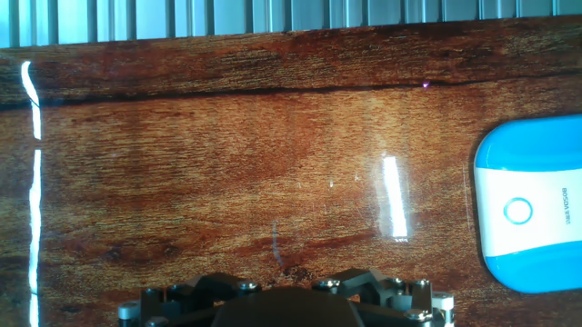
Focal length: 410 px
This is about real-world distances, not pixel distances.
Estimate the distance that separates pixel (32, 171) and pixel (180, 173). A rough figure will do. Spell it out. fifteen centimetres
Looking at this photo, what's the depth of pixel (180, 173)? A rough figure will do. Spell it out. forty-two centimetres
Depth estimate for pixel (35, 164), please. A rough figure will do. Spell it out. forty-one centimetres
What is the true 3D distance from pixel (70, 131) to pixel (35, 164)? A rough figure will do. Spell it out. five centimetres
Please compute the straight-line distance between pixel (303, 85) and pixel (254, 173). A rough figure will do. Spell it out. ten centimetres
